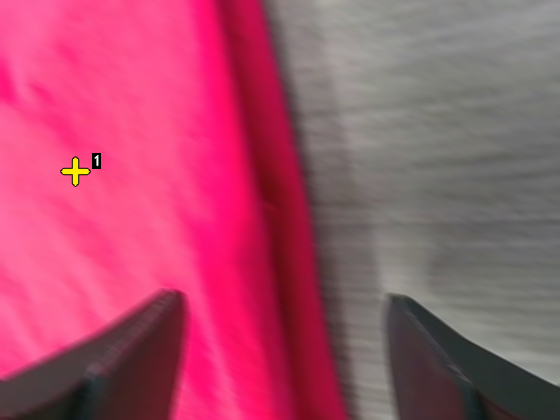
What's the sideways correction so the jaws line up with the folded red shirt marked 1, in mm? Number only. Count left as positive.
+69

